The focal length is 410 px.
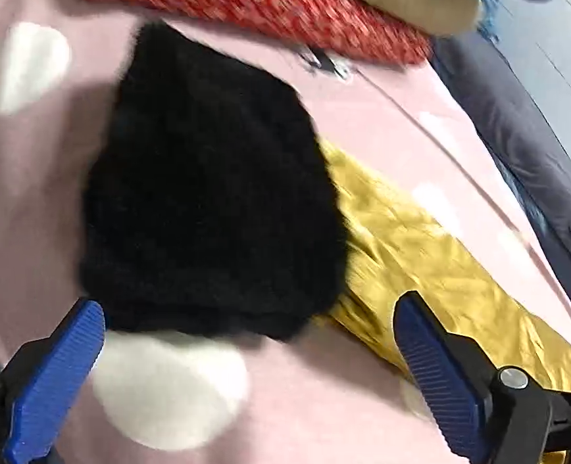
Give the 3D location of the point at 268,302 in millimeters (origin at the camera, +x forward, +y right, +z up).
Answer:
(184, -7, -33)

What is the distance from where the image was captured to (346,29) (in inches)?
14.80

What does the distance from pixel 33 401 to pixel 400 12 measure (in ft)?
1.549

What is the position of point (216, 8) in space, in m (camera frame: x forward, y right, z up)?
(0.284, -0.053, 0.178)

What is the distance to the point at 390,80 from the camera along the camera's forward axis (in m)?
0.524

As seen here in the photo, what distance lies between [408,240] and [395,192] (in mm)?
38

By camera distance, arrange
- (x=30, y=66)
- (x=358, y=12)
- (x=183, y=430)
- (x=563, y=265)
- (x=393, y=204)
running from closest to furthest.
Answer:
(x=183, y=430)
(x=30, y=66)
(x=393, y=204)
(x=358, y=12)
(x=563, y=265)

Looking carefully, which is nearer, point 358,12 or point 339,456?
point 339,456

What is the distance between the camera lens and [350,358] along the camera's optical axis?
0.826 feet

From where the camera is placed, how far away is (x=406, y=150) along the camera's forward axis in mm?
449

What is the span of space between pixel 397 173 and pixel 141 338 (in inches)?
12.54

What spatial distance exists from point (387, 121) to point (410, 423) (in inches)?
12.94

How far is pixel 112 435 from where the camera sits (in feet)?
0.507

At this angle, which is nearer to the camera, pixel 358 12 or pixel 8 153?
pixel 8 153

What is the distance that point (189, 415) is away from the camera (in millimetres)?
172

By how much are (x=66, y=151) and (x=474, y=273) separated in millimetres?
292

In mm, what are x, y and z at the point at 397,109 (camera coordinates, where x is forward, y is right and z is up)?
(487, 145, 153)

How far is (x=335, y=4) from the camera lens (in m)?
0.344

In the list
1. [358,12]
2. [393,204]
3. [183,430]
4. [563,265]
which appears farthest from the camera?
[563,265]

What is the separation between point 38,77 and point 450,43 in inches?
55.80

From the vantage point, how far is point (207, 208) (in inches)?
7.04

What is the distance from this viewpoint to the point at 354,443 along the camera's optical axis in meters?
0.228

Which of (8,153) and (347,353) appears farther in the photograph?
(347,353)
